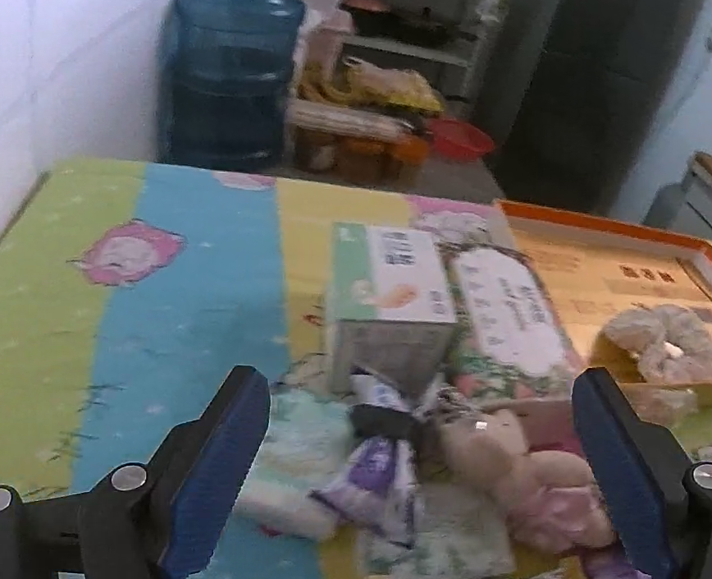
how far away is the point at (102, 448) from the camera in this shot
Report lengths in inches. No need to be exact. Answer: I'd estimate 10 in.
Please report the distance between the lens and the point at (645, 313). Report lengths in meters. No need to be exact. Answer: That's 0.37 m.
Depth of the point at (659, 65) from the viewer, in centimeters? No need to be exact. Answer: Depth: 177 cm.
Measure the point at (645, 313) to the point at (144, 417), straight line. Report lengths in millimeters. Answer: Roughly 377 mm in a straight line.
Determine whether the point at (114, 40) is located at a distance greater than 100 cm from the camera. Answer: Nope
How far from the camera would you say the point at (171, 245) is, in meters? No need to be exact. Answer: Around 0.38 m.
